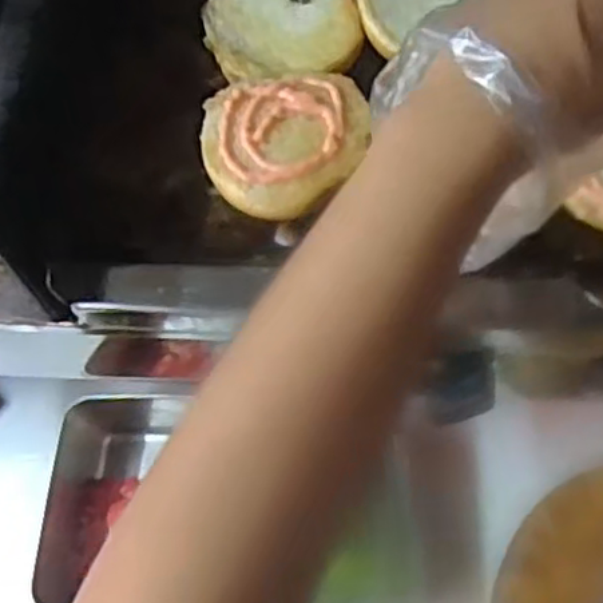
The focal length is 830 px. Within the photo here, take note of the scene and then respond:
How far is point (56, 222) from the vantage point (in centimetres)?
43.4

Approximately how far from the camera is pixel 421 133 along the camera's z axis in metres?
0.243

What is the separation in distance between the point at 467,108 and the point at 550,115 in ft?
0.082

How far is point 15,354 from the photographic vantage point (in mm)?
546

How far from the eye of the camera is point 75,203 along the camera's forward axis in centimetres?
44.1

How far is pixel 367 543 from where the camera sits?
51.3 centimetres

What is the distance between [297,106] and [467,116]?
0.218 m

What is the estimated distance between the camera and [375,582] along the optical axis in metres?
0.506

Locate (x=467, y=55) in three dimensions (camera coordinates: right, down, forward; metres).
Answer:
(0.049, -0.071, 0.244)

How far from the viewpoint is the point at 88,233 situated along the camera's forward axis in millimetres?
444

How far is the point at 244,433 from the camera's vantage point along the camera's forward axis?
0.757 feet

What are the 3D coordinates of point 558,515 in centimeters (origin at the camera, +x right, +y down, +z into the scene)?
(15.9, 13.2, 49.4)

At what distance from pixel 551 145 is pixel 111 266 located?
0.272 metres

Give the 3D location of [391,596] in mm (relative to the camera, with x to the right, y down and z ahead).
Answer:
(56, 183, 503)

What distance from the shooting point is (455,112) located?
0.789 ft
